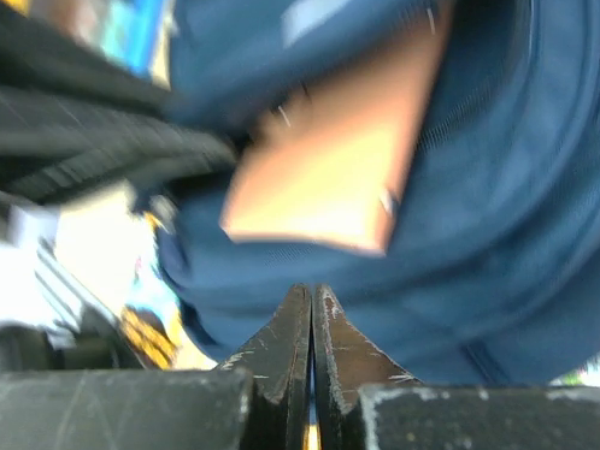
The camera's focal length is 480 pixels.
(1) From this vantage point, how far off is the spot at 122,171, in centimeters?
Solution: It's roughly 18.1 cm from the lens.
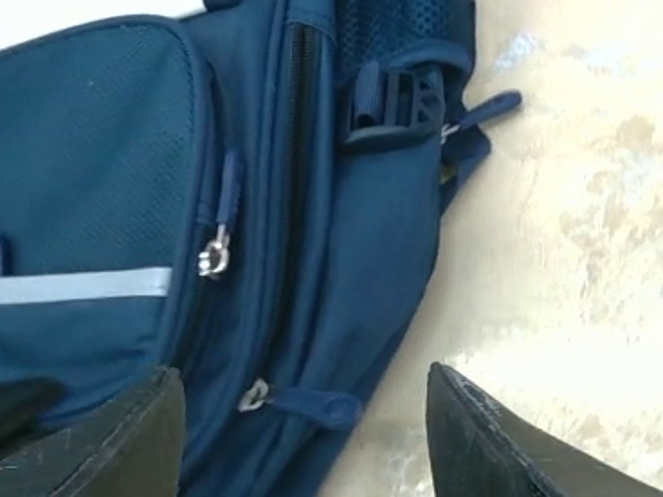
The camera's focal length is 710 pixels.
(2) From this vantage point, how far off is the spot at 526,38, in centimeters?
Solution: It's roughly 31.2 cm from the lens.
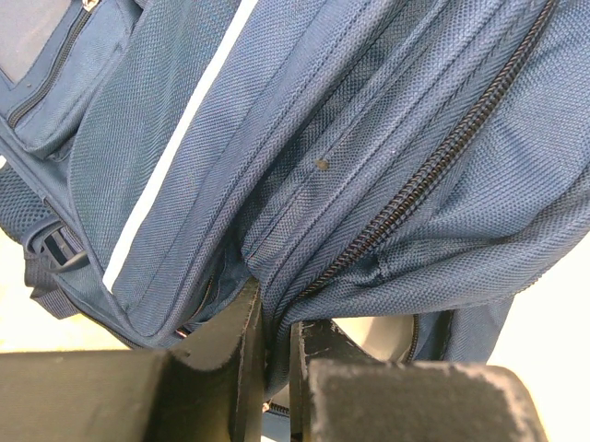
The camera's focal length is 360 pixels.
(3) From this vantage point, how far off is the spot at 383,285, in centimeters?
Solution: It's roughly 9.6 cm from the lens.
